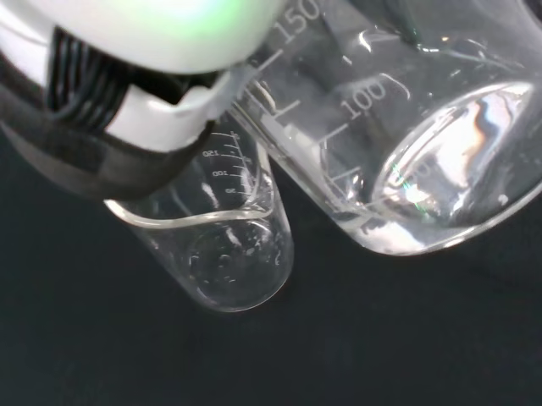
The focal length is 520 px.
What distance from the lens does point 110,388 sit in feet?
0.871

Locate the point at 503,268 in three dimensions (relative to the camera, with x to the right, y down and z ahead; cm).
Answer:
(11.6, 3.3, 26.2)

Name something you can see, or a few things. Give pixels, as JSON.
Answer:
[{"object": "held beaker", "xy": [423, 127]}]

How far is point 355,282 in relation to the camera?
272 millimetres

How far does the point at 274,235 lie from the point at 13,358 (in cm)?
15.7

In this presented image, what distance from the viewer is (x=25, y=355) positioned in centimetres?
28.3

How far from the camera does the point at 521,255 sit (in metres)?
0.264

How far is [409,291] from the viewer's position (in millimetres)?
265

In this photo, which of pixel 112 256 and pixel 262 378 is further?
pixel 112 256

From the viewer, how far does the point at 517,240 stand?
269mm

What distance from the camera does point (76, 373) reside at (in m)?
0.273

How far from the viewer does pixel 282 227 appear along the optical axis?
0.961ft

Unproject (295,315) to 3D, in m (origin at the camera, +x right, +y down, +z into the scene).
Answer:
(0.011, 0.058, 0.268)

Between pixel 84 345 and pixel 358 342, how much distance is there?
0.478 ft

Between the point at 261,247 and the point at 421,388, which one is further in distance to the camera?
the point at 261,247

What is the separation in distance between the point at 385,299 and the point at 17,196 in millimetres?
244

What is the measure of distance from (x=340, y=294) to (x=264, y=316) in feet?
0.136
